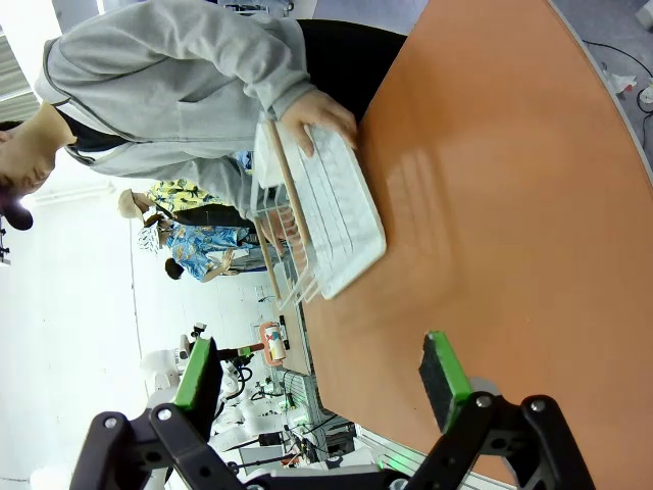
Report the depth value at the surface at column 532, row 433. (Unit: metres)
0.086 metres
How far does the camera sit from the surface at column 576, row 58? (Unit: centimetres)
22.9 centimetres
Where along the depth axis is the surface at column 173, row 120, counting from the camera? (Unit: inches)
25.4 inches
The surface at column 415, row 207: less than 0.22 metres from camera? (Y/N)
N
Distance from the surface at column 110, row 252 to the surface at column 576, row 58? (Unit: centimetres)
430.5 centimetres
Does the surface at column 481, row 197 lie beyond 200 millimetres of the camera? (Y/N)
Y
